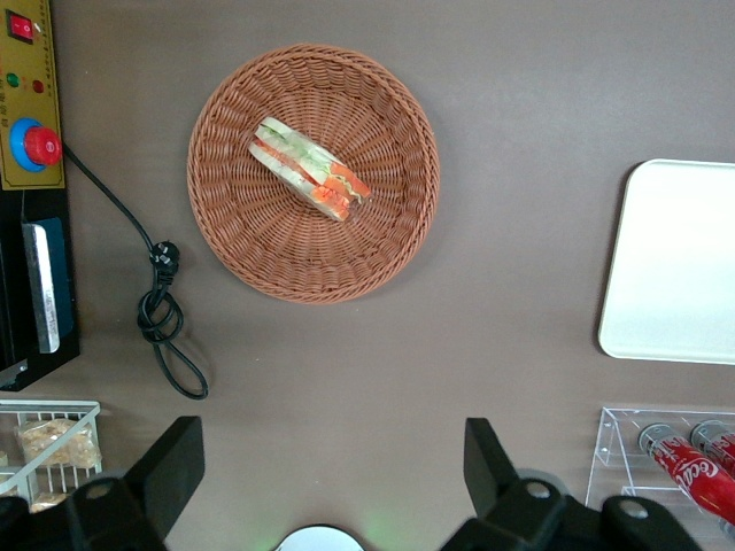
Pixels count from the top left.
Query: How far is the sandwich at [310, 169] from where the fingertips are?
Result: The gap is 33.3 centimetres.
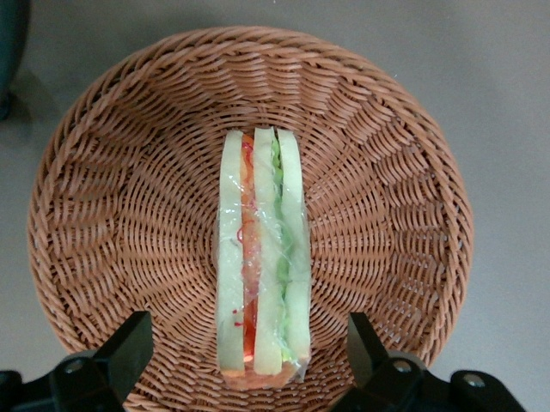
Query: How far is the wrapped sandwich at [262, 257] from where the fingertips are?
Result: The gap is 2.9 centimetres.
